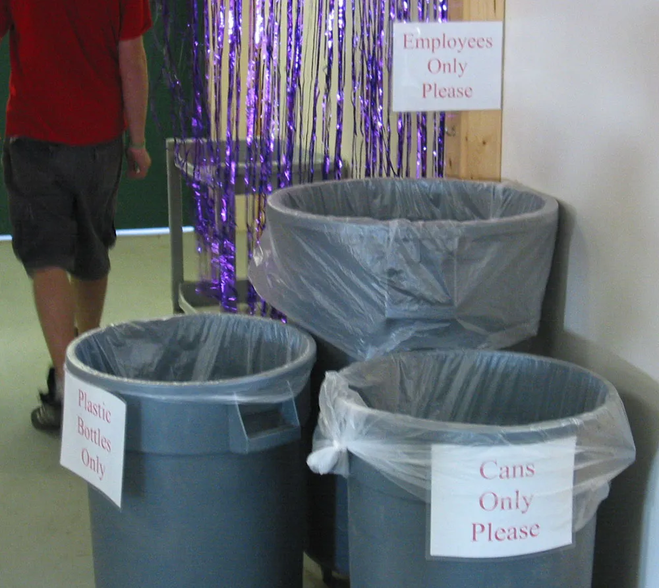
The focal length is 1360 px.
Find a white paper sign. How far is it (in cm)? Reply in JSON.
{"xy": [501, 499], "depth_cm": 247.0}
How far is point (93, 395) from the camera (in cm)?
275.5
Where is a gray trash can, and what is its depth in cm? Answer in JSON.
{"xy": [401, 283], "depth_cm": 285.5}
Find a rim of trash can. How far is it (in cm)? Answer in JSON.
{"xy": [369, 221], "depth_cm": 287.5}
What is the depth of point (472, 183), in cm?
335.4
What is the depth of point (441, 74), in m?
3.191
